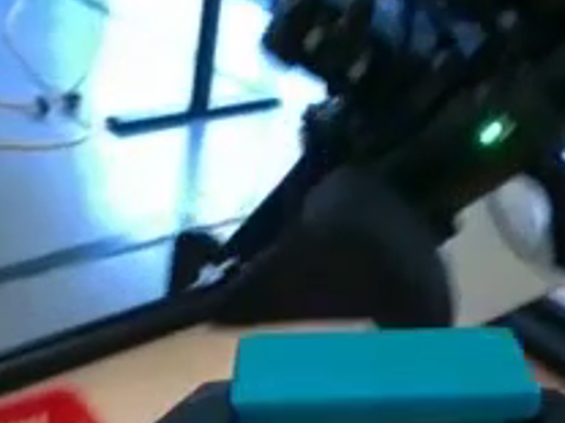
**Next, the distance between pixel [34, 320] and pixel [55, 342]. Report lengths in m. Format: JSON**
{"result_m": 1.517}

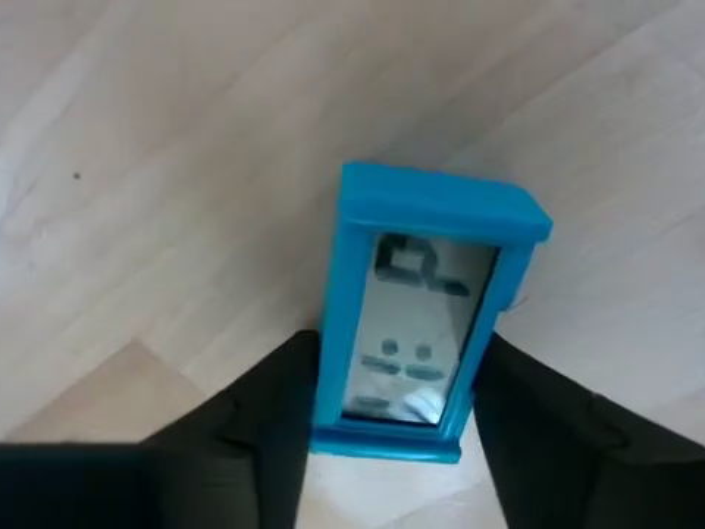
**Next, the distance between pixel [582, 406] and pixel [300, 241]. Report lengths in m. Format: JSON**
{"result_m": 0.056}

